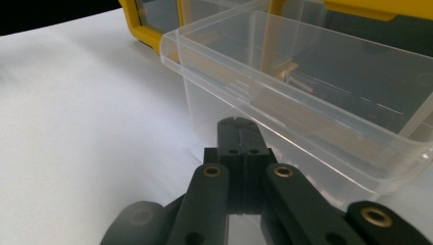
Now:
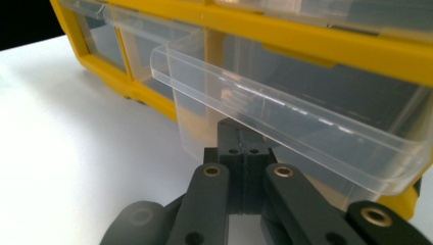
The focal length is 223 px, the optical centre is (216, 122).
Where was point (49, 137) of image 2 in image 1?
[116, 93]
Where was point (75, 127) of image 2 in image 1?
[136, 86]
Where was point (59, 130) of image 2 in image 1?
[123, 88]
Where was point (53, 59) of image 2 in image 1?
[104, 31]
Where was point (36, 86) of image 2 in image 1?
[95, 53]
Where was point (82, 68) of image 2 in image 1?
[134, 39]
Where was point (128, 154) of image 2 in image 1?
[185, 108]
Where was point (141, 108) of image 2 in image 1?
hidden
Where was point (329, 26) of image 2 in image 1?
out of view
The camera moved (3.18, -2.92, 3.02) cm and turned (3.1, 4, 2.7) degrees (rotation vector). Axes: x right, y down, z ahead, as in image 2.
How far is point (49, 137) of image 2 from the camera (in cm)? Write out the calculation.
Same point in image 1: (116, 93)
Lens distortion: small
Without the rotation = (116, 93) rotated by (-3.1, -4, -2.7) degrees = (96, 110)
Parallax in x = 96 - 49 = 47 px
Pixels from centre = 96 - 216 = -120 px
Depth = (focal length · move right - pixels from centre · move ahead) / parallax = (223 · 3.18 - (-120) · 3.02) / 47 = (709.14 - (-362.4)) / 47 = 1071.54 / 47 = 22.8 cm
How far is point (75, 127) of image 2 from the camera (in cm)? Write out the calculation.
Same point in image 1: (136, 86)
Lens distortion: small
Without the rotation = (136, 86) rotated by (-3.1, -4, -2.7) degrees = (117, 102)
Parallax in x = 117 - 75 = 42 px
Pixels from centre = 117 - 216 = -99 px
Depth = (focal length · move right - pixels from centre · move ahead) / parallax = (223 · 3.18 - (-99) · 3.02) / 42 = (709.14 - (-298.98)) / 42 = 1008.12 / 42 = 24.0 cm
